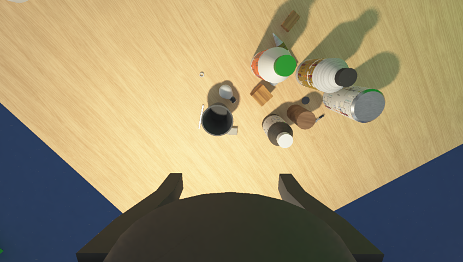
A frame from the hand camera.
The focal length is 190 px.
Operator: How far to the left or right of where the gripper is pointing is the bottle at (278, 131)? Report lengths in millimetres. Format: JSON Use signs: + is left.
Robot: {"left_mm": -98}
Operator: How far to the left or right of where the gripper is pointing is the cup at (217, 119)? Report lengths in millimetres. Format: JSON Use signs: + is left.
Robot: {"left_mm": 34}
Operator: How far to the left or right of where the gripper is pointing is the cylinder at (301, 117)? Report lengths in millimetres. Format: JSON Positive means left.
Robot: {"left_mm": -151}
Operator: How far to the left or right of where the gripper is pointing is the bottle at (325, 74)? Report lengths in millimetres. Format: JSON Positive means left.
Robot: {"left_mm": -166}
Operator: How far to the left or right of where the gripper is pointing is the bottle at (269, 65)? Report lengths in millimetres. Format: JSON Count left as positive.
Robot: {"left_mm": -61}
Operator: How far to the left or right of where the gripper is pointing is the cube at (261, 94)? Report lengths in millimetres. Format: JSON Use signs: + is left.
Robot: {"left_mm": -68}
